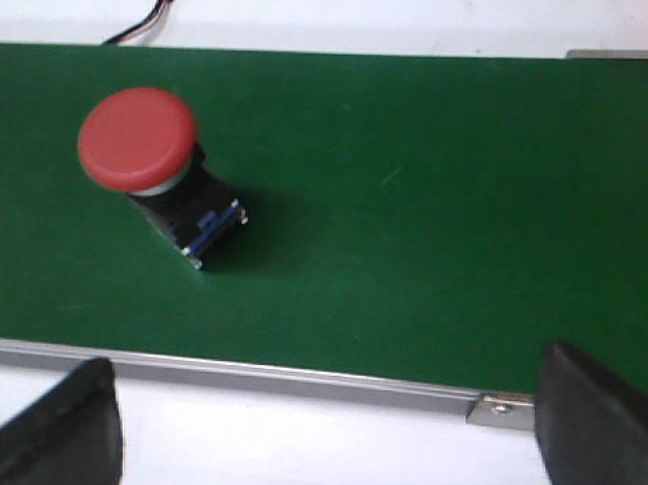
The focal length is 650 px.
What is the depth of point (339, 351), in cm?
25.0
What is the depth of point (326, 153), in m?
0.284
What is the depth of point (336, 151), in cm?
28.4
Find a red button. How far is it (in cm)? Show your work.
Pixel: (136, 136)
Edge pixels: (82, 166), (191, 112)
Apparent size = √((191 - 82)² + (166 - 112)²) = 122 px
Physical size ≈ 3.6 cm
Depth = focal length · physical size / apparent size = 650 · 3.6 / 122 = 19.2 cm
